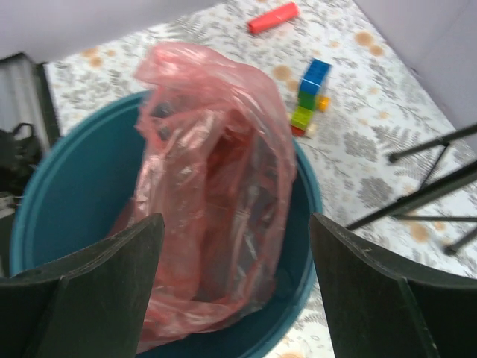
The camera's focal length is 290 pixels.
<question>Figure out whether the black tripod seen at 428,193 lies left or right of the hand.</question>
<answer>Right, I think.</answer>
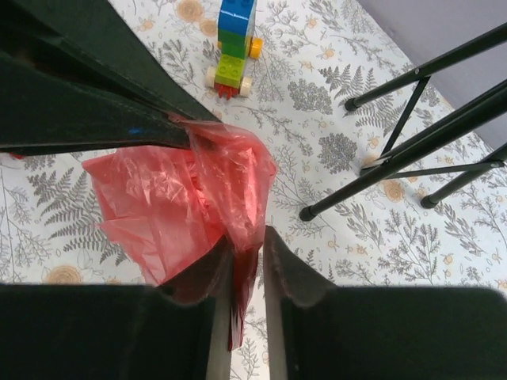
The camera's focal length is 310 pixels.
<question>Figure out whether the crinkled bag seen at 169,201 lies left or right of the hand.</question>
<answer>Left, I think.</answer>
